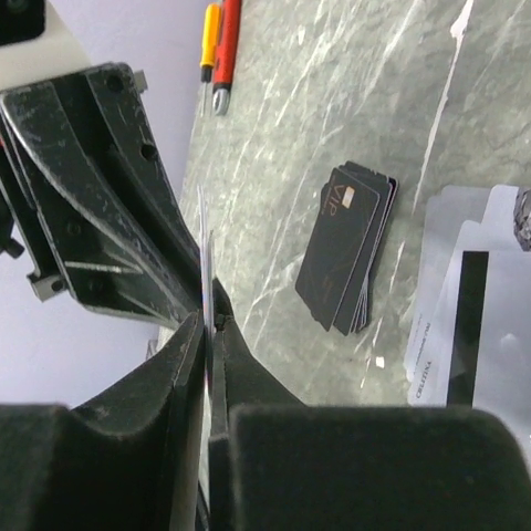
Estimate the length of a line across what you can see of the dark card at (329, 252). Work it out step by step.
Physical size ≈ 8.5 cm
Endpoints: (309, 309), (356, 181)
Size in the image = √((356 − 309)² + (309 − 181)²) = 136 px
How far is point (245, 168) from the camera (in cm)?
46.2
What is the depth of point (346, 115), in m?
0.297
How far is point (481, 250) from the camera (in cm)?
18.7
